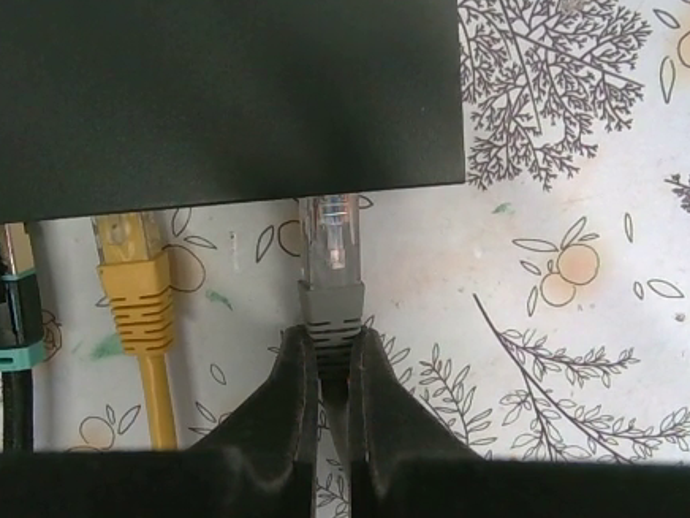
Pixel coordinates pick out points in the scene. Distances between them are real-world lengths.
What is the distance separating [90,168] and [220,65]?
3.0 centimetres

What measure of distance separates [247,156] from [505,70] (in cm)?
6.2

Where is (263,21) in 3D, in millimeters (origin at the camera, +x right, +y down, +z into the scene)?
(-14, -41, 108)

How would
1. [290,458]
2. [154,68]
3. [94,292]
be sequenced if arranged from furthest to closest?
1. [94,292]
2. [154,68]
3. [290,458]

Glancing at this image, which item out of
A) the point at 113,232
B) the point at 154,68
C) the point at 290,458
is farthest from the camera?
the point at 113,232

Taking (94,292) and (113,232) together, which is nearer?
(113,232)

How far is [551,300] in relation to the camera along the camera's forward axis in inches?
5.84

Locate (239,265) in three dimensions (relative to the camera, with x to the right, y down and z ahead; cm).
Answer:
(-2.5, 0.2, 14.9)

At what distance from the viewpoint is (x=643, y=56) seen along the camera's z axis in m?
0.134

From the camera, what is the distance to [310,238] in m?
0.127

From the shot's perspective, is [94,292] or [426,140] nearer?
[426,140]

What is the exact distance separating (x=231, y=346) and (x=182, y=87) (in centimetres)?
6.7

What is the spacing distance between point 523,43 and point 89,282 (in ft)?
0.377

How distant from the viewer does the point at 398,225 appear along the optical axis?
5.71 inches

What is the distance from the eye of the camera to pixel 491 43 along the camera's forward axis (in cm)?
13.5

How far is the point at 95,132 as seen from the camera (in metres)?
0.114

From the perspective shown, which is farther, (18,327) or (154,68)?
(18,327)

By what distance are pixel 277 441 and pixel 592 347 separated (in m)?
0.098

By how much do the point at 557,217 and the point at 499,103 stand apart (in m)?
0.030

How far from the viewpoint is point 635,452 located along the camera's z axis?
157 millimetres

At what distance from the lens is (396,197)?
144 mm

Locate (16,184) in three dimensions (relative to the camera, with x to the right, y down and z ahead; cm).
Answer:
(-6.0, -1.4, 11.3)

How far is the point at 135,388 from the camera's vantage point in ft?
0.517
